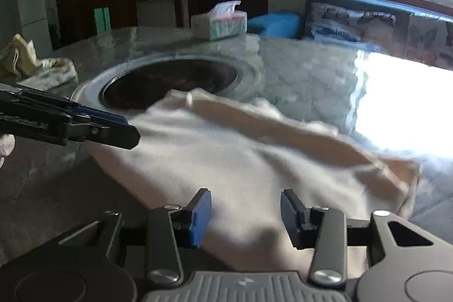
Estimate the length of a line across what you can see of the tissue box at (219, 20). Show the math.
Actual size ≈ 14.8 cm
Opposite edges: (190, 27), (247, 15)
Size in the image = √((247 - 190)² + (27 - 15)²) = 58 px
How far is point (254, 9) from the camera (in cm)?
235.8
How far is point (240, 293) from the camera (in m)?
0.049
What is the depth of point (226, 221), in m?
0.164
